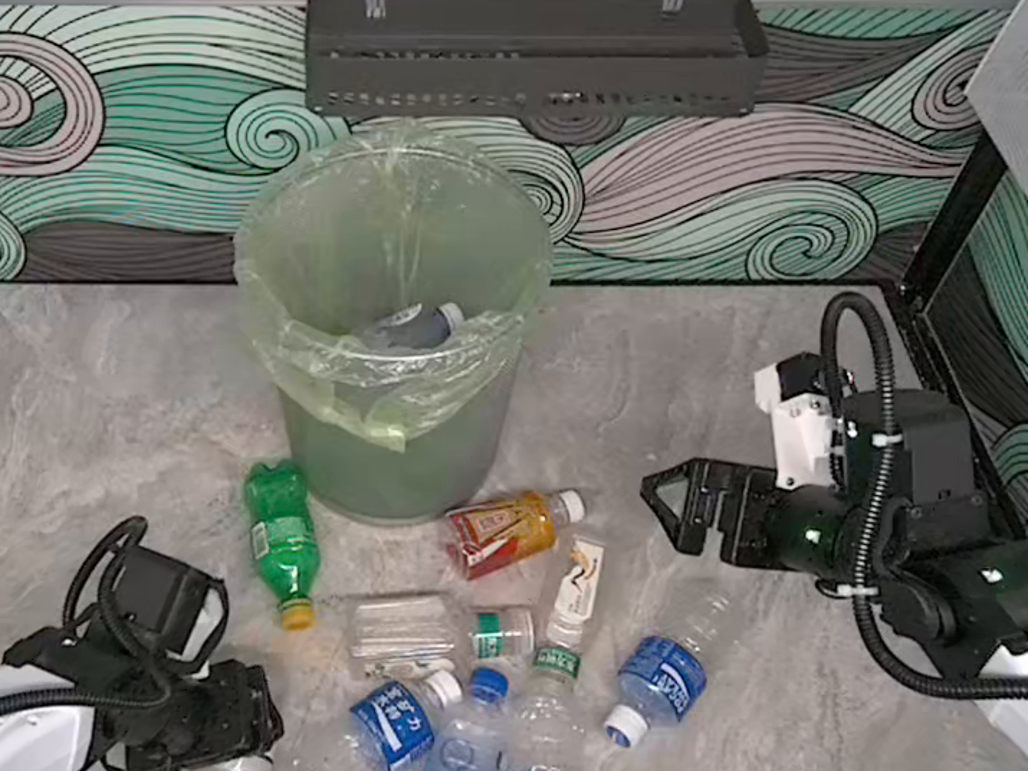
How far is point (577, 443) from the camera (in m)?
1.11
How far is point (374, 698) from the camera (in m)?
0.86
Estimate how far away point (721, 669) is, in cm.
92.5
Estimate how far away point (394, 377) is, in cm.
78.6
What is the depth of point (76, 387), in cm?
114.5
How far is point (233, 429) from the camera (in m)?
1.11
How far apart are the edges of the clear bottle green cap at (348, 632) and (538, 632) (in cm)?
17.6
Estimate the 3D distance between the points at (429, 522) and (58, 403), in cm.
42.3
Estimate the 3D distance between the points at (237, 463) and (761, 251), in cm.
67.0
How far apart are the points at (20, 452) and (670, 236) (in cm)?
76.5
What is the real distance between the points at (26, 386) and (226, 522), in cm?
29.2
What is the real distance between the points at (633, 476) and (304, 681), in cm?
39.6
